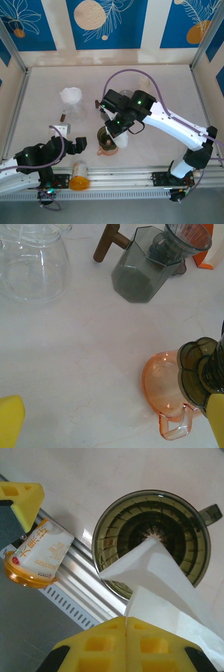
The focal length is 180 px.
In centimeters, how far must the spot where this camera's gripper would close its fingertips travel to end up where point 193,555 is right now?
10.5

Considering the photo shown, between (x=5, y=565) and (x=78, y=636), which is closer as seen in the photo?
(x=78, y=636)

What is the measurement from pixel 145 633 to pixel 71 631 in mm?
384

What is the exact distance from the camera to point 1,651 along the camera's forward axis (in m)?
0.496

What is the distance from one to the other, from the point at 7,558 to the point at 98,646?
29.4cm

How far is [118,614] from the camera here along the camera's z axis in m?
0.373

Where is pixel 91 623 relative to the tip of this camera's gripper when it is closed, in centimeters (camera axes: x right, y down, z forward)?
(-5.2, 10.2, 30.3)

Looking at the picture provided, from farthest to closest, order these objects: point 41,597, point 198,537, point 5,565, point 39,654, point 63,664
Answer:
point 39,654 → point 41,597 → point 5,565 → point 198,537 → point 63,664

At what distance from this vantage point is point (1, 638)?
1.587ft

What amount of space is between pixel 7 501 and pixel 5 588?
0.370m

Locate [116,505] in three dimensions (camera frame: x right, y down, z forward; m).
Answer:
(0.005, -0.049, 0.163)

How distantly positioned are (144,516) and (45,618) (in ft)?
1.168

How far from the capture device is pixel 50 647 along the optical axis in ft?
1.457

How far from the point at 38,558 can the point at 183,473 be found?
10.74 inches

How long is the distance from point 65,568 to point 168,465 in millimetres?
270

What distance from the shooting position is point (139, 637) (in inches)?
2.72

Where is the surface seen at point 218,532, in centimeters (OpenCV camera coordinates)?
(17.3, -4.5, 28.6)

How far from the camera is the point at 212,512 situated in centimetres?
15.3

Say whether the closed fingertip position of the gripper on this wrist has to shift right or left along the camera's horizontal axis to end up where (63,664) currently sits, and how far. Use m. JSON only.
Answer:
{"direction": "left", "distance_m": 0.022}

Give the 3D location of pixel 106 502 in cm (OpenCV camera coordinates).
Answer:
(-0.9, -10.3, 33.0)

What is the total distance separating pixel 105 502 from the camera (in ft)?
1.085

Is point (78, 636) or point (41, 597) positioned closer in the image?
point (78, 636)

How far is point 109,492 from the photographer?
32.5 centimetres

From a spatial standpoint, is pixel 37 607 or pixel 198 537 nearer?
pixel 198 537

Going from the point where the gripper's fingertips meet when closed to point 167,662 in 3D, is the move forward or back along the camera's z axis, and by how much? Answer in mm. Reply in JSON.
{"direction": "back", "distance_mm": 37}

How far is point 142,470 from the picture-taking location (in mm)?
301

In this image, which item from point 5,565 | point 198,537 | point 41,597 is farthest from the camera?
point 41,597
